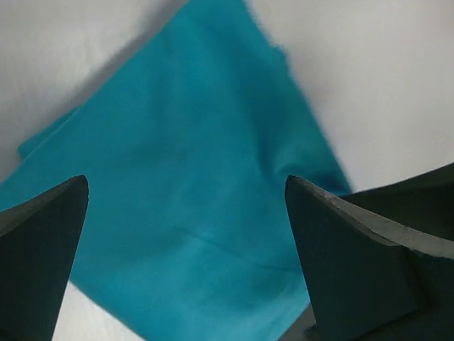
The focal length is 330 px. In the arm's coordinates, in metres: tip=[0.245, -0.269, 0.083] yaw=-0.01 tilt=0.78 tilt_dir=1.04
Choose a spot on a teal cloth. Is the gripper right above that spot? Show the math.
Teal cloth: at (188, 143)
Where the gripper would land: (133, 150)
Error right in the image: about 0.038 m
Error up in the image: about 0.000 m
Image right, in the arm's axes = (cos(yaw), sin(yaw)) = (cos(-0.01), sin(-0.01)) = (1.000, -0.010)
Image up, in the arm's axes = (-sin(yaw), cos(yaw)) = (0.010, 1.000)
Move = error right * image right + error up * image up = 0.038 * (1.000, -0.010) + 0.000 * (0.010, 1.000) = (0.038, 0.000) m
Target = tip + move = (0.245, -0.269) + (0.038, 0.000) = (0.283, -0.269) m
Distance to move = sqrt(0.038^2 + 0.000^2) = 0.038 m
Lined up (within 0.02 m)? 0.038 >= 0.02, so no
